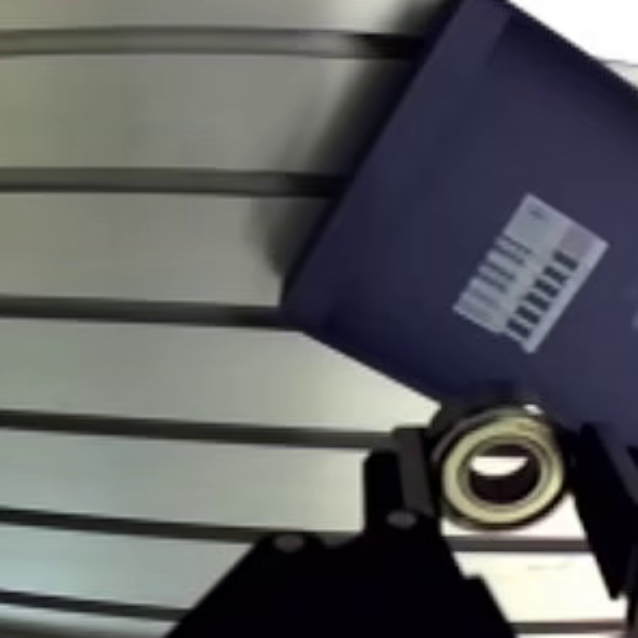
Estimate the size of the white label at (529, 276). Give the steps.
Real size ≈ 5.0 cm
Opposite edges: (493, 333), (568, 217)
Size in pixels = √((568 - 493)² + (333 - 217)²) = 138 px
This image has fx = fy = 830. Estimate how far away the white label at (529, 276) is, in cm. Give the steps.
Distance from the camera = focal length × real size / size in pixels = 830 × 5.0 / 138 = 30.1 cm
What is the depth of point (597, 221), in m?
0.283
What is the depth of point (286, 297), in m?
0.266
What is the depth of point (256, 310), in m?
0.310
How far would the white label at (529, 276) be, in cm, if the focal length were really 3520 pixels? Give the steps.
Distance from the camera = focal length × real size / size in pixels = 3520 × 5.0 / 138 = 127.5 cm
